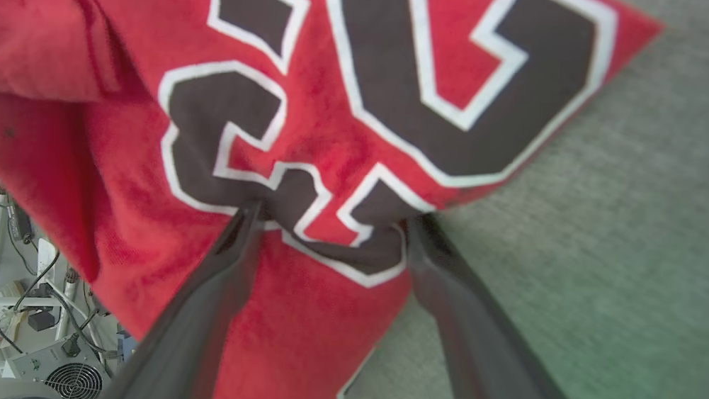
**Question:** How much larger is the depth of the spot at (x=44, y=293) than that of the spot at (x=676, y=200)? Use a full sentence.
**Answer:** The depth of the spot at (x=44, y=293) exceeds that of the spot at (x=676, y=200) by 742 millimetres.

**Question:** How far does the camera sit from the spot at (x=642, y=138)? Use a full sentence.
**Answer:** The photo places the spot at (x=642, y=138) at a depth of 63 millimetres.

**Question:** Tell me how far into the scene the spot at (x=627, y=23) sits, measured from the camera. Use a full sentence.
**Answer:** From the lens, the spot at (x=627, y=23) is about 59 millimetres away.

